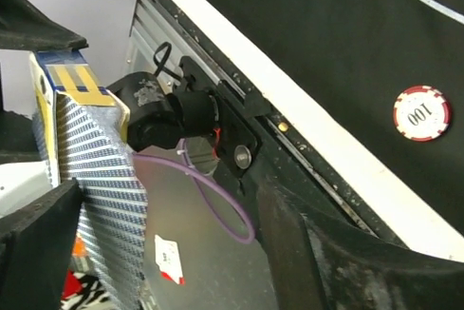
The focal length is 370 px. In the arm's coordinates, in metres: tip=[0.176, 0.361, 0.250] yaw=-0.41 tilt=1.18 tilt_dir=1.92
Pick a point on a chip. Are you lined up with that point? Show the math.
Chip: pixel (421, 109)
Where the gripper would land if lowered vertically: (169, 187)
Offset right in the picture: about -0.020 m, ignoring height (the point only appears right of the landing spot because of the viewpoint)
Offset up in the picture: about 0.020 m
Picture right, in the arm's axes = (cos(yaw), sin(yaw)) = (cos(-0.41), sin(-0.41)) = (0.917, -0.399)
Picture up, in the arm's axes = (-sin(yaw), cos(yaw)) = (0.399, 0.917)
Move = offset right * picture right + offset up * picture up = -0.020 * (0.917, -0.399) + 0.020 * (0.399, 0.917) = (-0.010, 0.026) m
Target = tip + move = (0.176, 0.361) + (-0.010, 0.026) = (0.166, 0.387) m
Distance to move = sqrt((-0.010)^2 + 0.026^2) = 0.028 m
Lined up (within 0.02 m)? 0.028 >= 0.02, so no
